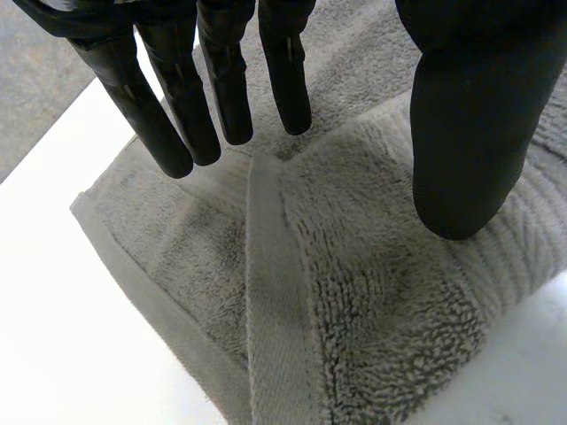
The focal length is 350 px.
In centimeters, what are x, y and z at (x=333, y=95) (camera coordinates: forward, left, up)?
(17.6, -2.5, 6.1)

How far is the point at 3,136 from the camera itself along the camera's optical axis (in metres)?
0.46

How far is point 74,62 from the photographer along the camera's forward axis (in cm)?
45.9

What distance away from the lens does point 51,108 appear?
470 mm

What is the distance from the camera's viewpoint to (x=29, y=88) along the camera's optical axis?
44.7 centimetres

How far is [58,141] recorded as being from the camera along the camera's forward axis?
1.358ft

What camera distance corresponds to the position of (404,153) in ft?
0.48

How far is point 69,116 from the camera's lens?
1.423 feet

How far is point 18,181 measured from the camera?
0.42 metres

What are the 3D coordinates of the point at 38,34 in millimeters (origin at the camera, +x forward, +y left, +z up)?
(425, 303, 223)

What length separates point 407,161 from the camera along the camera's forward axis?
0.14 metres

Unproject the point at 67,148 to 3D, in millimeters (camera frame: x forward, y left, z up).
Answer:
(384, 241, 75)
